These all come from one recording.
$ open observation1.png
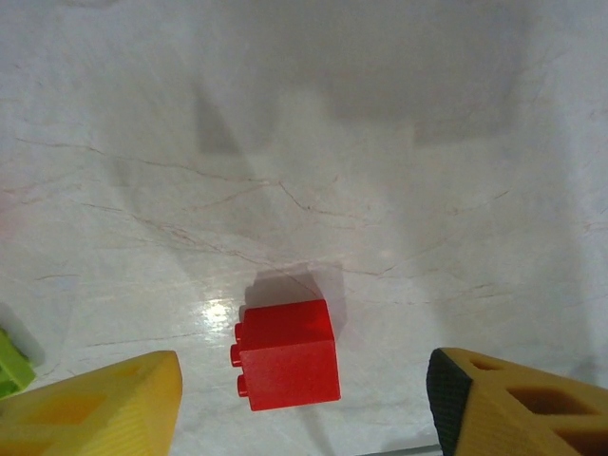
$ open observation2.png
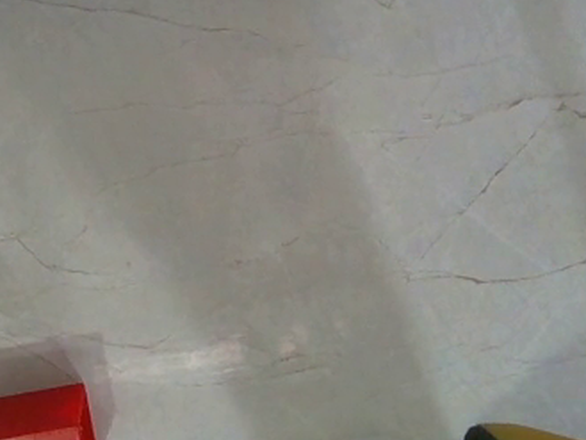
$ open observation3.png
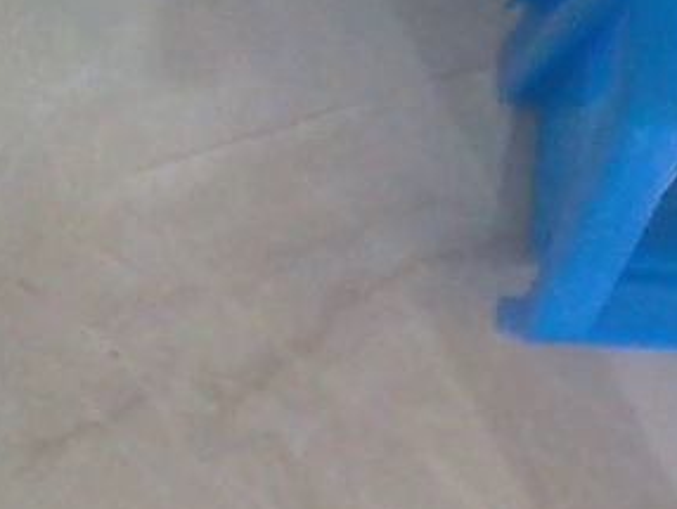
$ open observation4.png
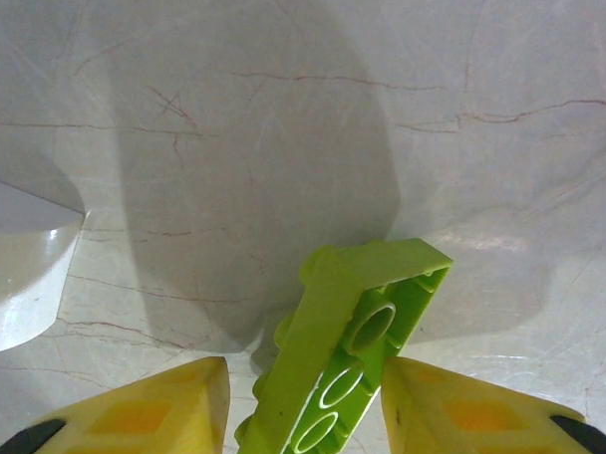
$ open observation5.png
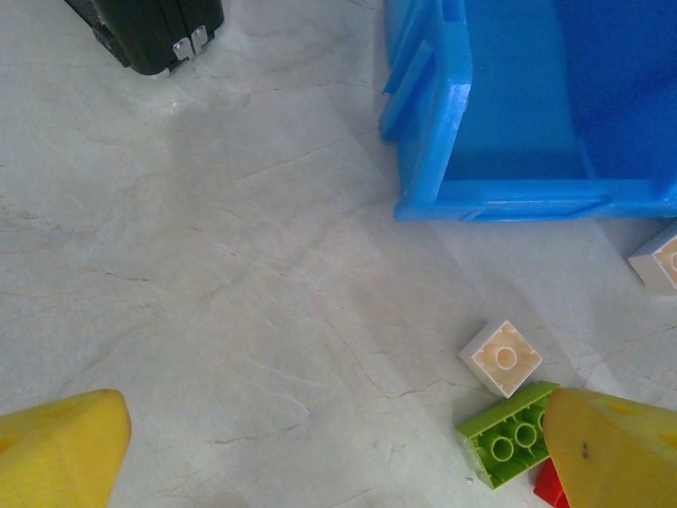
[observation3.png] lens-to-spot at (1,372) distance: 0.241 m
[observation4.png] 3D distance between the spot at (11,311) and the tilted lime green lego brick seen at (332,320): 0.066 m
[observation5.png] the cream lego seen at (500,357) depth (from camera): 0.239 m
